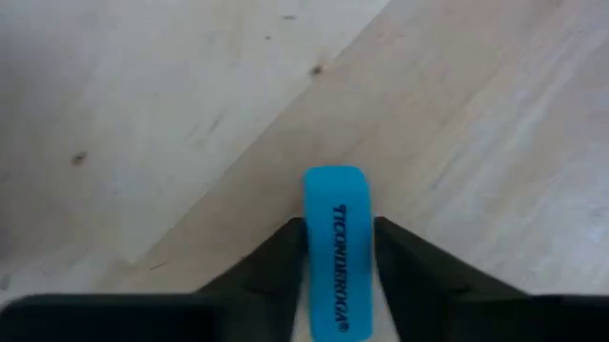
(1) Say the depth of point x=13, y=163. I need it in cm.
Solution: Looks like 7.9 centimetres.
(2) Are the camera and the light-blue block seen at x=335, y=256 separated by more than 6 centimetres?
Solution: yes
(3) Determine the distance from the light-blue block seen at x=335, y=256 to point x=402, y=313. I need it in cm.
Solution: It's about 2.3 centimetres.
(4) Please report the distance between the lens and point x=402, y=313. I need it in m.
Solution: It's about 0.081 metres away.
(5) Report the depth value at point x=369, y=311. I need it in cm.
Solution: It's about 9.1 centimetres away.
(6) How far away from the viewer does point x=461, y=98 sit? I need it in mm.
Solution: Point x=461, y=98 sits about 90 millimetres away.
